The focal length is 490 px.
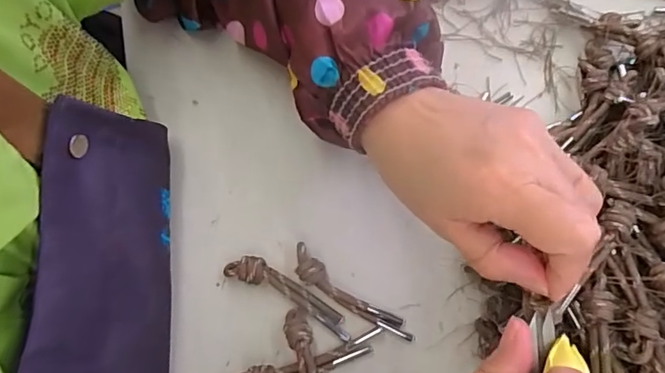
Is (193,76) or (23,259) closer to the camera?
(23,259)

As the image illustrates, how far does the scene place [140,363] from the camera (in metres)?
0.268

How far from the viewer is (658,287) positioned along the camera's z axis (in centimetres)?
25.2

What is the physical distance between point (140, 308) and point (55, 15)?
16.0 cm

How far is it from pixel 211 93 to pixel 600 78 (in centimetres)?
26.4

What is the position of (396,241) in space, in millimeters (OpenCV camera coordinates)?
(41, 35, 320)

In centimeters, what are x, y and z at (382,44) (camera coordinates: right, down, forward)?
(2.6, -7.3, 25.3)

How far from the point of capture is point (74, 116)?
0.802 feet

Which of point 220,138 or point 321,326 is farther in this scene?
point 220,138

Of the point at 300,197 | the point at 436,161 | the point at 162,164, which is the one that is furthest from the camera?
the point at 300,197

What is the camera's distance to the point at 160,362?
28.3cm

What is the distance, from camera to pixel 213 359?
0.295 m

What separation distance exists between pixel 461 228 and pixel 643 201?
0.429 ft

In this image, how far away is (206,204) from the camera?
12.90 inches

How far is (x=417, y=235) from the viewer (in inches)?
12.60

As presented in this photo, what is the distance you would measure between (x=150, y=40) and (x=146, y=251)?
0.542ft

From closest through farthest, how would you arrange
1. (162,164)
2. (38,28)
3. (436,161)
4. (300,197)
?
(436,161) < (38,28) < (162,164) < (300,197)

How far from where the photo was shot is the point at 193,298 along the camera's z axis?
0.305m

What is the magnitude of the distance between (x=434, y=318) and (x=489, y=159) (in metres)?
0.136

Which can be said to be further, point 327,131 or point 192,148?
point 192,148

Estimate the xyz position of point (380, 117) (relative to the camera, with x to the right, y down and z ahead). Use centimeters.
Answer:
(2.4, -3.4, 24.5)

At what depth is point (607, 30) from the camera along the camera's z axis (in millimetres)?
339

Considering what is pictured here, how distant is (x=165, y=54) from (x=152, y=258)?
15.5cm
